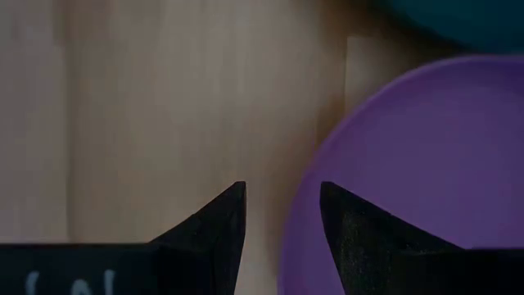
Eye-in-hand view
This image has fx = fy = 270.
alignment offset from the tool axis to the purple plate at pixel column 422, row 152 ... 3.1 inches right / 0.1 inches up
forward gripper travel left to the purple plate at pixel column 422, row 152 ... 1.7 inches
